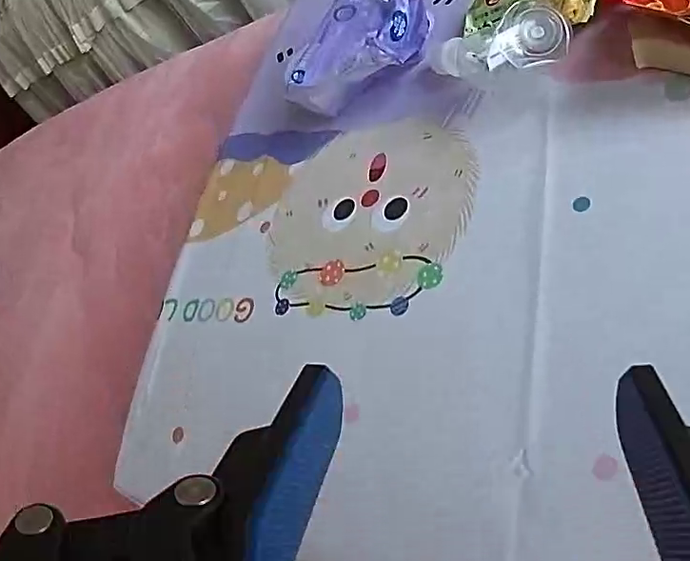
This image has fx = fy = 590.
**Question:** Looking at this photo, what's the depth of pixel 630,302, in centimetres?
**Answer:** 31.5 centimetres

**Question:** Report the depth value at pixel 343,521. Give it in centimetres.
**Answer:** 35.9 centimetres

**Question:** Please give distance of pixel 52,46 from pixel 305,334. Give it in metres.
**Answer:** 2.481 metres

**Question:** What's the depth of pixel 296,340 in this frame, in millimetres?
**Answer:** 454 millimetres

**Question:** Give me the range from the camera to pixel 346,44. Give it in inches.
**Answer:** 20.2 inches

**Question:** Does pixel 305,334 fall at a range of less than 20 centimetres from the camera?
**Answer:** No

